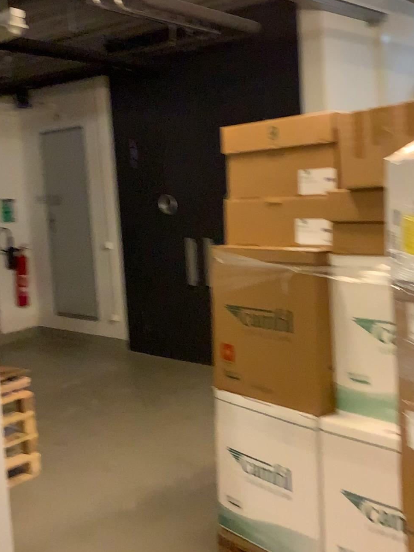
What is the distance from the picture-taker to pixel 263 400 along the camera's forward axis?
275cm

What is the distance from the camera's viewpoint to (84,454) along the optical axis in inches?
171

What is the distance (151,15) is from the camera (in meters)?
4.77

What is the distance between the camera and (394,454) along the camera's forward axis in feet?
7.14

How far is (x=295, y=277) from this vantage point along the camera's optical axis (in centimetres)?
256

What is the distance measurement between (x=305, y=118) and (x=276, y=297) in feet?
2.31

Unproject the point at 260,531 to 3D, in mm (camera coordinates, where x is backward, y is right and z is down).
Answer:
(-2815, 220, 1038)

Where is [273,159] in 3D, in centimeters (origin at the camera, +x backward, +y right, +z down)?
(-272, 27, -47)

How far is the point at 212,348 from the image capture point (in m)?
2.98

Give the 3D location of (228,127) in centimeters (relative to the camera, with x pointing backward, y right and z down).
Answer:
(-287, 9, -63)

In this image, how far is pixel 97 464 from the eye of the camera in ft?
13.7

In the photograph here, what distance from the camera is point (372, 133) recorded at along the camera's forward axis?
220cm

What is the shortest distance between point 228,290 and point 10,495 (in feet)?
6.28

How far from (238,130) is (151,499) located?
2.01m

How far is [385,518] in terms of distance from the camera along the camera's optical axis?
2.32m
